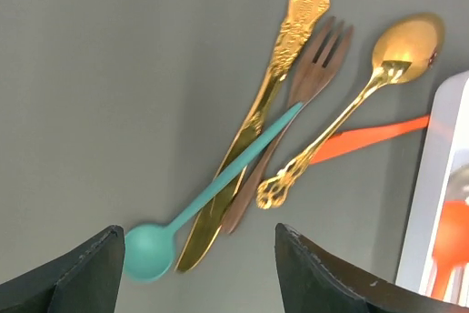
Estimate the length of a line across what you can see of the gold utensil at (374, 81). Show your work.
Physical span ≈ 16.2 cm
Edges: (256, 200), (439, 17)
Span in the image = √((439 − 256)² + (200 − 17)²) = 259 px
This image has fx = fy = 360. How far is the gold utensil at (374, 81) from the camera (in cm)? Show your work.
Depth = focal length × physical span ÷ span in the image = 360 × 16.2 ÷ 259 = 22.5 cm
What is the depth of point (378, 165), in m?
0.238
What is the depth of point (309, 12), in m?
0.233
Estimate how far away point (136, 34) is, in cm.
26.3
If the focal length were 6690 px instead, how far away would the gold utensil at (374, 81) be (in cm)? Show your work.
Depth = focal length × physical span ÷ span in the image = 6690 × 16.2 ÷ 259 = 418.4 cm
